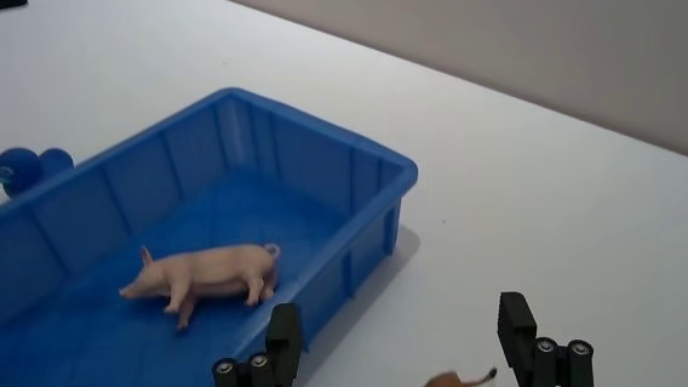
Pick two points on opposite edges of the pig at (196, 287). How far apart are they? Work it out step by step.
True size ≈ 9.4 cm
Edge pixels: (120, 289), (275, 285)
Size in the image = √((275 − 120)² + (289 − 285)²) = 155 px
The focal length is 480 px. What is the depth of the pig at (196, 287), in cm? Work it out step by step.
Distance = focal length × true size / size in the image = 480 × 9.4 / 155 = 29.1 cm
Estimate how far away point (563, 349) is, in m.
0.148
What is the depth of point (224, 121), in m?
0.377
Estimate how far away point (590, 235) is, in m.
0.371
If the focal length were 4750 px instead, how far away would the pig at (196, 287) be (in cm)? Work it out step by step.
Distance = focal length × true size / size in the image = 4750 × 9.4 / 155 = 288.1 cm
